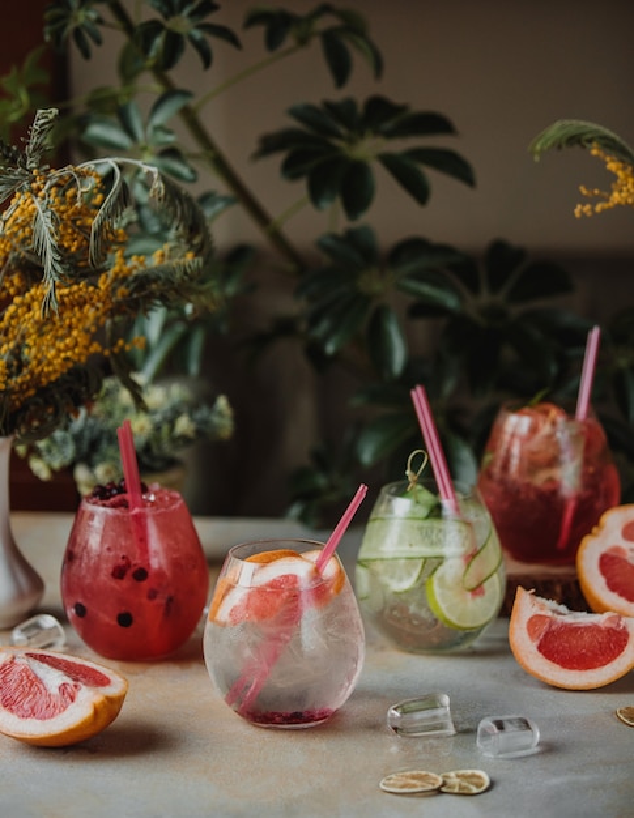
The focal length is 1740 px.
<question>From this vantage point, how far off is the green drink glass @ (429, 567)? Round it. Use a full sentence.</question>
<answer>The range from the camera to the green drink glass @ (429, 567) is 110cm.</answer>
<question>Depth reading at the pink drinking straw @ (288, 627)? Round it. Use a full sentence.</question>
<answer>Relative to the camera, the pink drinking straw @ (288, 627) sits at a depth of 100cm.</answer>
<question>How far is the clear stemless glass @ (284, 634) from where the picture was taken? Round it. Use a full sentence.</question>
<answer>As far as I can tell, the clear stemless glass @ (284, 634) is 100cm from the camera.</answer>
